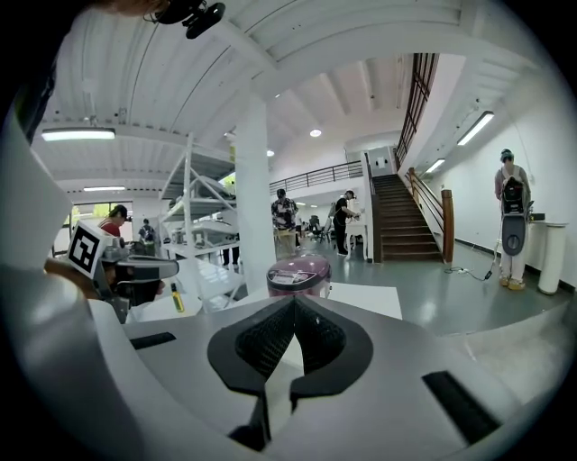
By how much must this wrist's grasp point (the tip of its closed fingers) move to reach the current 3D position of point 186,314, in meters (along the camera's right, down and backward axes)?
(-0.708, 0.507, -0.553)

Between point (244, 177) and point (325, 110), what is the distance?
704.2 centimetres

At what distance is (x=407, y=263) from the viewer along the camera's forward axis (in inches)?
80.18

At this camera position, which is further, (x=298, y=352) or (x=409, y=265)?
(x=409, y=265)

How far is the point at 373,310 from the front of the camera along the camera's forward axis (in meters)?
0.519

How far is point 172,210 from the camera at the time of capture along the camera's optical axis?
1.114m

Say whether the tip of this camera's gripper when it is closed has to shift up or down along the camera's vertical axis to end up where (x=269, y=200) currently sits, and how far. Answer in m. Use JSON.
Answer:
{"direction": "up", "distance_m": 0.336}

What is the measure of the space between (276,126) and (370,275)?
7.832 m

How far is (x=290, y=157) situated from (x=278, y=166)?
3.288ft

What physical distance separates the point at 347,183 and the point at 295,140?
4.223 metres

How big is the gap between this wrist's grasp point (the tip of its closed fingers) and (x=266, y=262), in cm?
121.6

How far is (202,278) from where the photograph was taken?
1372 mm

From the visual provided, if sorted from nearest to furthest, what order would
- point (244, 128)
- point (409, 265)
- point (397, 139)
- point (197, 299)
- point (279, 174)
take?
point (197, 299) → point (244, 128) → point (409, 265) → point (397, 139) → point (279, 174)

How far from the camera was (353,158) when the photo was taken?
640.6cm

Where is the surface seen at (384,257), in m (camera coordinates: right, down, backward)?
(1.777, 0.575, -2.411)

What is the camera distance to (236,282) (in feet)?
4.269

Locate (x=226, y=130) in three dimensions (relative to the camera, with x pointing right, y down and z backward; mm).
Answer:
(-999, -1445, -1595)

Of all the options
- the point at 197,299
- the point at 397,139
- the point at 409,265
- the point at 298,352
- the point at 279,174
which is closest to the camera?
the point at 298,352

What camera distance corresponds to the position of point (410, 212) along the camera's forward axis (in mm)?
3069

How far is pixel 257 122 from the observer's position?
1153mm

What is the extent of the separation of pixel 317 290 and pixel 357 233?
2.561 m

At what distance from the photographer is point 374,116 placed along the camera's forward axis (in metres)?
5.075

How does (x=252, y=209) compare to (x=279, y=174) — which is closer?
(x=252, y=209)

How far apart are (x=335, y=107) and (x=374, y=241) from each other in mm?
6732

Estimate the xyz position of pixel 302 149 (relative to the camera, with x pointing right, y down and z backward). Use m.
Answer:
(0.406, -4.711, -7.285)

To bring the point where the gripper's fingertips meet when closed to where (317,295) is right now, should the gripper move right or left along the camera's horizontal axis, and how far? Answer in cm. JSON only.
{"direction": "right", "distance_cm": 9.6}

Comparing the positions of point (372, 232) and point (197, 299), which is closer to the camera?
point (197, 299)
